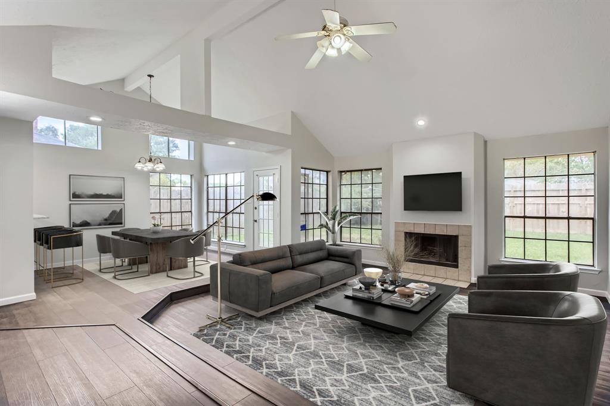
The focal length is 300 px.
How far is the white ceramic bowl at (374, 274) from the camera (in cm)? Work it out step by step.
Edge pixels: (363, 270), (382, 274)
Actual size ≈ 23.9 cm
Size in the image = √((382 − 363)² + (274 − 270)²) = 19 px
Distance from the camera = focal length × actual size ÷ size in the image = 300 × 23.9 ÷ 19 = 377.4 cm
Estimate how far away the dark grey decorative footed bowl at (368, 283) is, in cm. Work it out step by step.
Edge pixels: (358, 281), (376, 281)
Actual size ≈ 20.4 cm
Size in the image = 376 − 358 = 18 px
Distance from the camera = focal length × actual size ÷ size in the image = 300 × 20.4 ÷ 18 = 340.0 cm
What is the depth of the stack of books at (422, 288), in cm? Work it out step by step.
Edge pixels: (407, 284), (432, 293)
Actual size ≈ 31.5 cm
Size in the image = √((432 − 407)² + (293 − 284)²) = 27 px
Distance from the camera = focal length × actual size ÷ size in the image = 300 × 31.5 ÷ 27 = 350.0 cm
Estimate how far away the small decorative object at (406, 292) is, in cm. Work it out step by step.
Edge pixels: (395, 290), (414, 293)
Actual size ≈ 20.0 cm
Size in the image = √((414 − 395)² + (293 − 290)²) = 19 px
Distance from the camera = focal length × actual size ÷ size in the image = 300 × 20.0 ÷ 19 = 315.8 cm
